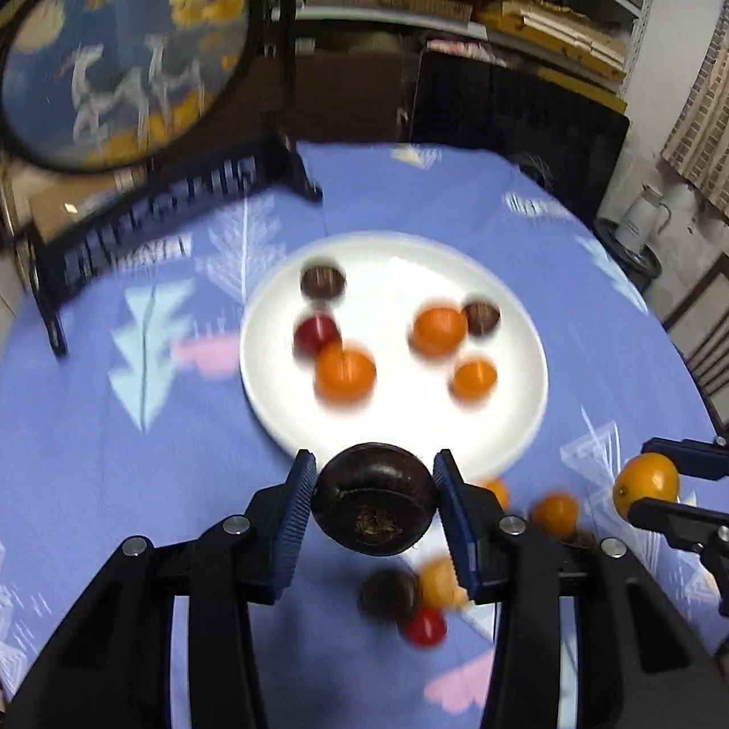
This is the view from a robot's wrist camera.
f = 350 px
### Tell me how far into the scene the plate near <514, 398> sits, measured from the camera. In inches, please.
I'd say 10.9in.

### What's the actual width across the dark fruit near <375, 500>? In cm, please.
It's about 3.8cm across.

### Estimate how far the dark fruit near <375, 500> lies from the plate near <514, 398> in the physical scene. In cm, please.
The distance is about 21.5cm.

